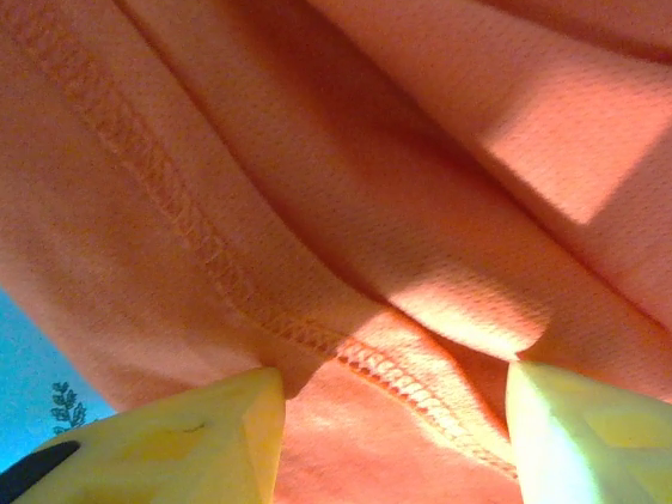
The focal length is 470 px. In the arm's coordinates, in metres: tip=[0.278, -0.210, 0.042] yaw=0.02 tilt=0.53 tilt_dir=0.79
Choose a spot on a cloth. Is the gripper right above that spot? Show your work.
Cloth: at (389, 165)
Spot straight below the gripper: (395, 387)
Error right in the image ≈ -0.003 m
Error up in the image ≈ 0.045 m
Image right, in the arm's axes = (cos(yaw), sin(yaw)) = (cos(0.02), sin(0.02)) = (1.000, 0.020)
Image up, in the arm's axes = (-sin(yaw), cos(yaw)) = (-0.020, 1.000)
Move = error right * image right + error up * image up = -0.003 * (1.000, 0.020) + 0.045 * (-0.020, 1.000) = (-0.004, 0.045) m
Goal = tip + move = (0.278, -0.210) + (-0.004, 0.045) = (0.274, -0.165) m
Length of the move = sqrt((-0.004)^2 + 0.045^2) = 0.045 m
Lined up (within 0.02 m)? 0.045 >= 0.02, so no
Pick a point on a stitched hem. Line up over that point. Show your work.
Stitched hem: at (32, 19)
Spot straight below the gripper: (395, 387)
Error right in the image ≈ -0.058 m
Error up in the image ≈ 0.069 m
Image right, in the arm's axes = (cos(yaw), sin(yaw)) = (cos(0.02), sin(0.02)) = (1.000, 0.020)
Image up, in the arm's axes = (-sin(yaw), cos(yaw)) = (-0.020, 1.000)
Move = error right * image right + error up * image up = -0.058 * (1.000, 0.020) + 0.069 * (-0.020, 1.000) = (-0.059, 0.068) m
Goal = tip + move = (0.278, -0.210) + (-0.059, 0.068) = (0.219, -0.142) m
Length of the move = sqrt((-0.059)^2 + 0.068^2) = 0.090 m
Lined up to begin with (within 0.02 m)? 0.090 >= 0.02, so no
